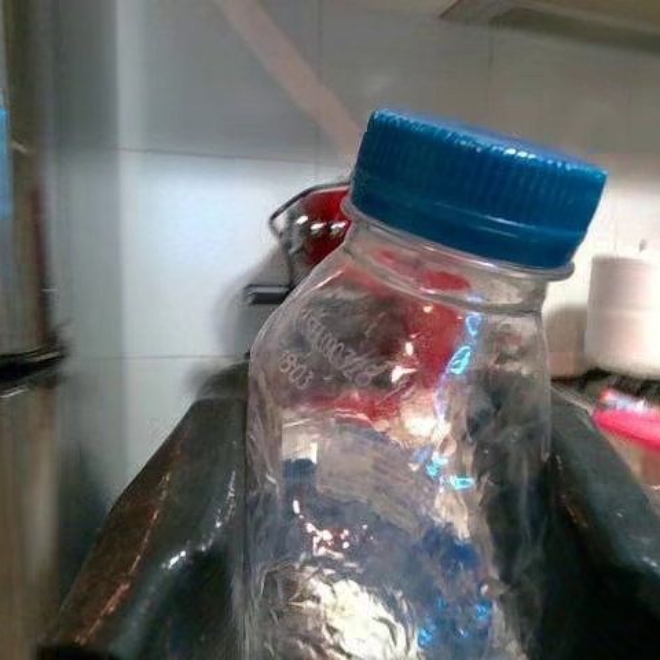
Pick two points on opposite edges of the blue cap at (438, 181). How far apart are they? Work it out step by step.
Real size ≈ 2.9 cm
Endpoints: (358, 158), (589, 224)
Apparent size = √((589 − 358)² + (224 − 158)²) = 240 px
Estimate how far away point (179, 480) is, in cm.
6.3
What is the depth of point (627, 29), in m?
0.88
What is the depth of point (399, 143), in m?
0.07
